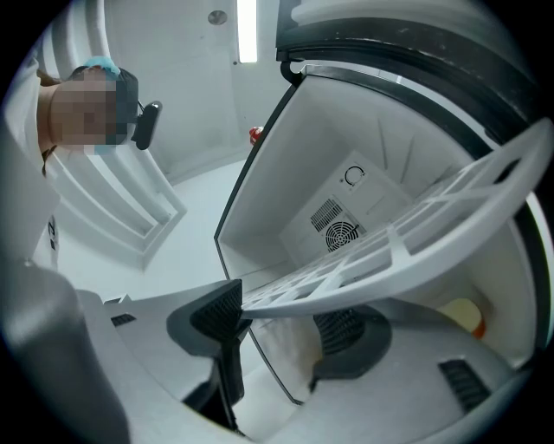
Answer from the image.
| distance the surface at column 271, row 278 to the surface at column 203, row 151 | 94.0 in. |
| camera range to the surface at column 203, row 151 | 75.3 in. |
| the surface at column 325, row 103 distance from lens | 5.7 in. |
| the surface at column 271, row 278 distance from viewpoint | 12.6 in. |
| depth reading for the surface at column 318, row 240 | 12.2 in. |
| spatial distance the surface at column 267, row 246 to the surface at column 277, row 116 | 12.3 in. |
